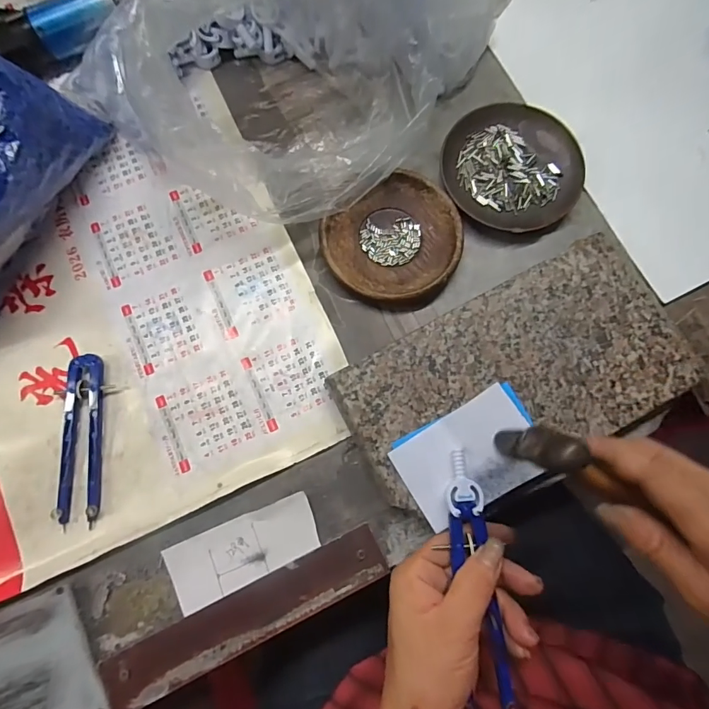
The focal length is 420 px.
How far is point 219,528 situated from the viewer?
0.307m

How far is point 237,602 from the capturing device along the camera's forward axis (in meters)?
0.301

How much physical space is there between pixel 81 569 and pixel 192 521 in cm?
8.3

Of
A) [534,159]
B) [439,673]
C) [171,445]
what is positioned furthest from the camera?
[534,159]

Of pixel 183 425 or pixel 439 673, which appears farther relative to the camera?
pixel 183 425

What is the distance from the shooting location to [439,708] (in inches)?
9.04

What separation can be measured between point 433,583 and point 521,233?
274mm

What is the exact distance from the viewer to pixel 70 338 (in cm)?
34.1

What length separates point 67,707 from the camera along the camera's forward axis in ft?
0.917

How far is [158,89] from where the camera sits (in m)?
0.274

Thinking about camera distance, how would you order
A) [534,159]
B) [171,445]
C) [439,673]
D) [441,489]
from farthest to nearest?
[534,159] > [171,445] > [441,489] > [439,673]

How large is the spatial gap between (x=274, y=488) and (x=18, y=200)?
0.884 feet

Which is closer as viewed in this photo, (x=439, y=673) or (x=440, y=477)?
(x=439, y=673)

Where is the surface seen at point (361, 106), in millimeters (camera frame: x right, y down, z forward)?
(6, -215, 368)

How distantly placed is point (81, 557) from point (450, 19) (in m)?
0.465

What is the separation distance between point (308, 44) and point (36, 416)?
1.275 ft

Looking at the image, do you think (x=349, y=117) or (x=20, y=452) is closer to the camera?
(x=20, y=452)

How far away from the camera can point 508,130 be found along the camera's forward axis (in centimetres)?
36.9

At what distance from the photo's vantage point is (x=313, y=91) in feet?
1.268

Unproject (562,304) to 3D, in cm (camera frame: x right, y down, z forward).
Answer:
(15.8, -3.8, 32.1)

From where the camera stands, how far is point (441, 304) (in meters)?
0.348

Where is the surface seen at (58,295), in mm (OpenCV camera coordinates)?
(-244, -49, 348)

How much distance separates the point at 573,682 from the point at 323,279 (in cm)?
33.4
